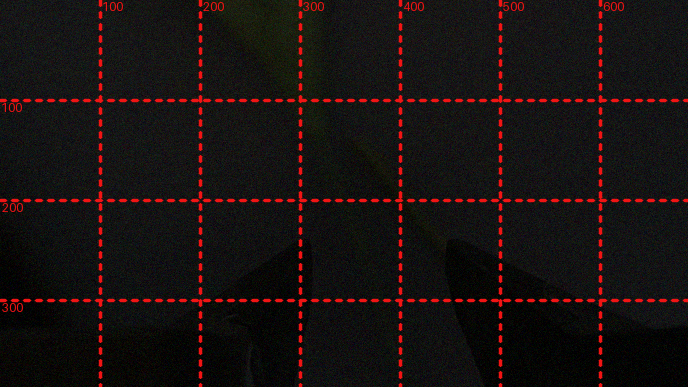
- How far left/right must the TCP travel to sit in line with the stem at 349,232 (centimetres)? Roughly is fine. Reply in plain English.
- Measured sideways from the fingers, the position of the stem at 349,232 is 1cm to the left.
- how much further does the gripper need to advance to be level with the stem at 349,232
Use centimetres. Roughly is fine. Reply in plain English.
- Along the gripper's pointing direction, the stem at 349,232 lies ahead of the fingertips by 5cm.
